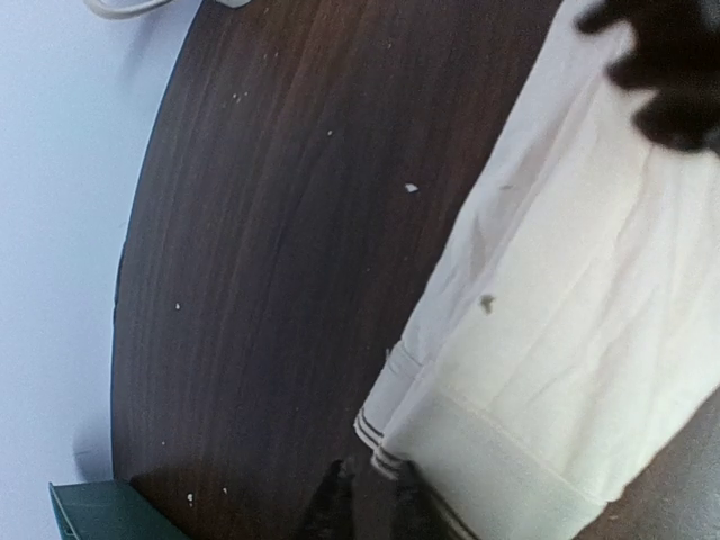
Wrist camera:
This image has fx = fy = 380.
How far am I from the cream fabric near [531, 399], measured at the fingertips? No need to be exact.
~2 inches
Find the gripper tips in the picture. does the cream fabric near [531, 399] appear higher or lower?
higher
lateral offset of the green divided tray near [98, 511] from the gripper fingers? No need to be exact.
9 inches left
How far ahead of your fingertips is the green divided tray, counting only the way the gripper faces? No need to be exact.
~2 inches
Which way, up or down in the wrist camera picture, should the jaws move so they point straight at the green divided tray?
down
